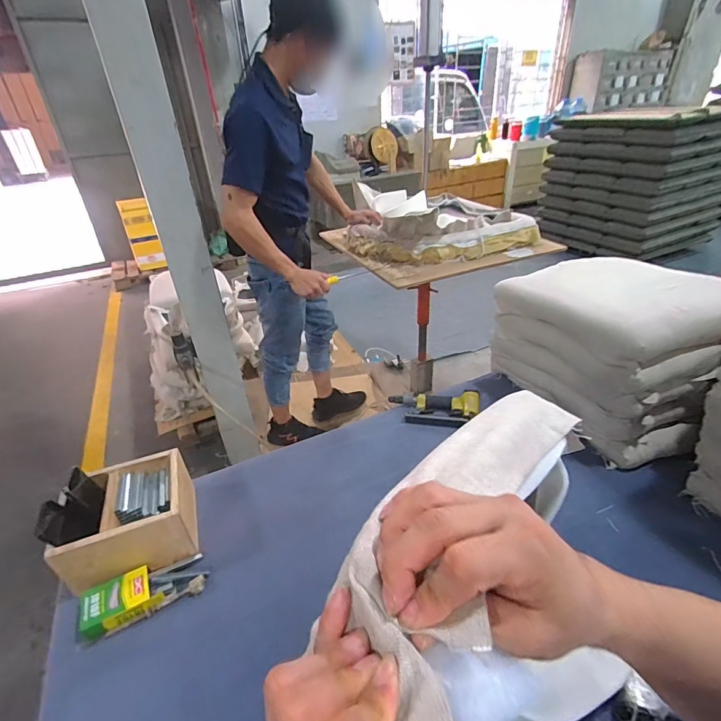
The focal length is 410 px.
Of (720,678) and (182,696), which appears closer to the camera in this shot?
(720,678)

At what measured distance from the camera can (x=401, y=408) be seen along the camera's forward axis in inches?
45.60

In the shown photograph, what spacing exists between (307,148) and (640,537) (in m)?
1.347

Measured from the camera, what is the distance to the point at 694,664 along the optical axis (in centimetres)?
26.0

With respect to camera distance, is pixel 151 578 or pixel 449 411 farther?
pixel 449 411

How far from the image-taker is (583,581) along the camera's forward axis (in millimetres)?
225

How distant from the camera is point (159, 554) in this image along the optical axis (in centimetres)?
78.5

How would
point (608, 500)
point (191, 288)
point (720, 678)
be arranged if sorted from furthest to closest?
point (191, 288) > point (608, 500) > point (720, 678)

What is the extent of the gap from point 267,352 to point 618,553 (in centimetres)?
118.3

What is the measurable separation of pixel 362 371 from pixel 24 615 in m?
1.692

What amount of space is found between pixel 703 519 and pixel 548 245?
3.290ft

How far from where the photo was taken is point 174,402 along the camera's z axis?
7.412ft

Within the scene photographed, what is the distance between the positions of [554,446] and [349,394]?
149.6 cm

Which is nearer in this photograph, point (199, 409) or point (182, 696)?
point (182, 696)

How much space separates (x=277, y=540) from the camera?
0.864 metres

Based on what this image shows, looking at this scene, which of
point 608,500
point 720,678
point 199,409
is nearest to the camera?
point 720,678

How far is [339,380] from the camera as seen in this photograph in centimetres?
196.8

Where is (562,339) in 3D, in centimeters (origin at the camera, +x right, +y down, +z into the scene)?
(48.3, -4.9, 98.0)

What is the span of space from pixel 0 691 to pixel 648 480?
1.999m

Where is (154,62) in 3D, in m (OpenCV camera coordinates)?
(-0.483, -0.697, 0.960)

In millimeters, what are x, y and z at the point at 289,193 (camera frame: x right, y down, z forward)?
(-215, -505, 1241)

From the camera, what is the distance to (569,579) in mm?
221

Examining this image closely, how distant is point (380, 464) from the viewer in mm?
1003
